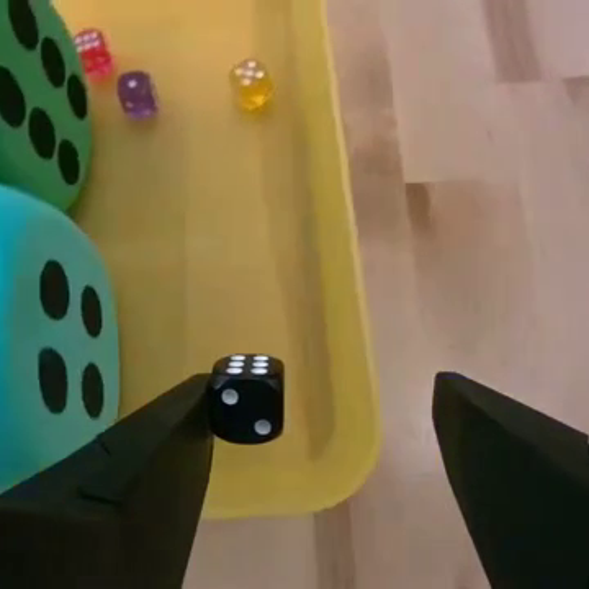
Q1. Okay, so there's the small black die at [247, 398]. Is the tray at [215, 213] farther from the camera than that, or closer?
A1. farther

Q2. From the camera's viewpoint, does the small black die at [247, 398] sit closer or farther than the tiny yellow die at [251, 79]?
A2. closer

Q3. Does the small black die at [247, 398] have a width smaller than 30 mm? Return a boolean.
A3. true

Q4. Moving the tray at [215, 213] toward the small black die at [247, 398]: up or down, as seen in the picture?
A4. down

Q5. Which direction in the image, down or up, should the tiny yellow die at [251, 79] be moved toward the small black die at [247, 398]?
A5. down

